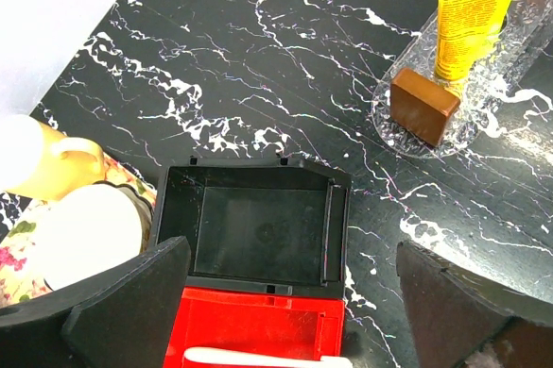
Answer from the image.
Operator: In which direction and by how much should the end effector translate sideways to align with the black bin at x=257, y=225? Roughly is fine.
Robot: left: 4cm
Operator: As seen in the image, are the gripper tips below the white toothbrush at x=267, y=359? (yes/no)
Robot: no
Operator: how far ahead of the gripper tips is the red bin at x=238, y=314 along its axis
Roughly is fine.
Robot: 8cm
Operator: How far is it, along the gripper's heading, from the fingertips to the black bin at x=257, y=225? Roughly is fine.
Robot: 16cm
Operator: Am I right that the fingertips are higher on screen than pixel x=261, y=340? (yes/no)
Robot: yes
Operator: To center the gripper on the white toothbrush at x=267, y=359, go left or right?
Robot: left
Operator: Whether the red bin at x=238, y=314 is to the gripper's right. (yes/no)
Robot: no
